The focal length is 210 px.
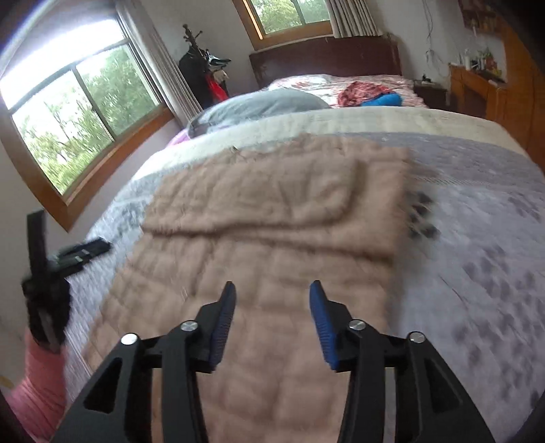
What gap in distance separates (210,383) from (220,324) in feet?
0.487

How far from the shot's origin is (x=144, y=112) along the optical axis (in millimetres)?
1497

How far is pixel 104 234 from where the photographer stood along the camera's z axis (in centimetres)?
52.3

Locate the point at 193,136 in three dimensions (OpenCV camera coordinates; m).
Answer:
(-0.433, -0.532, 1.012)

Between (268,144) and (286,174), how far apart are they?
0.166m

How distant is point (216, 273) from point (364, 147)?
0.302 m

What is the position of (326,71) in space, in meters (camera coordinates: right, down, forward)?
(0.619, -1.836, 1.807)

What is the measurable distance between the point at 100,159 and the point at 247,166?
155.0cm

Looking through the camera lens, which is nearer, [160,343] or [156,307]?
[160,343]

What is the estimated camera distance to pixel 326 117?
0.484 meters

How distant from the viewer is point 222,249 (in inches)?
11.04

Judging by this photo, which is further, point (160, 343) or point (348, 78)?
point (348, 78)

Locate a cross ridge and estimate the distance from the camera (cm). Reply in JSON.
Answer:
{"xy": [272, 226], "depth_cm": 27.7}

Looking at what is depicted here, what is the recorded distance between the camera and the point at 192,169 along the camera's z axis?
1.555ft

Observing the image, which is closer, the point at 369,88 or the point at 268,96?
the point at 268,96

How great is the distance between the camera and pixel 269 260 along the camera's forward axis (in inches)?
9.58

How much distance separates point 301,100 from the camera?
0.807m

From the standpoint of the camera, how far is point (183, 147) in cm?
72.8
